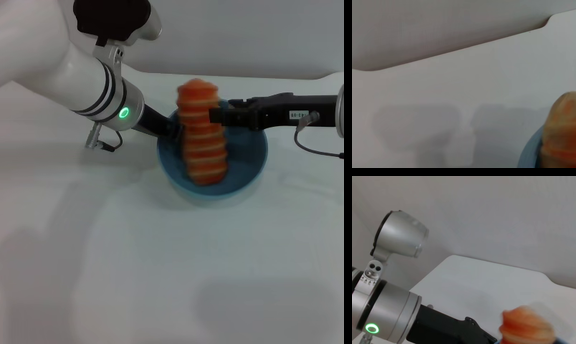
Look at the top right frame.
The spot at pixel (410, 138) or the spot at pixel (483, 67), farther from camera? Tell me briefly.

The farther one is the spot at pixel (483, 67).

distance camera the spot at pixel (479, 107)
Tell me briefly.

Estimated at 29.1 cm.

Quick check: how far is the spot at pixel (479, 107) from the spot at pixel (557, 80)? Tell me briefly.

Approximately 14.2 cm.

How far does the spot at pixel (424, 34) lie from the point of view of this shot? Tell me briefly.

Depth: 30.7 cm.

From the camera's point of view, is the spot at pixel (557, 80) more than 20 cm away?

Yes.

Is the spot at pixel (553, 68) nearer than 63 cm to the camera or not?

Yes.

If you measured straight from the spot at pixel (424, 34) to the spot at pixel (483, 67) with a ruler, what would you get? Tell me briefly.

About 10.0 cm.

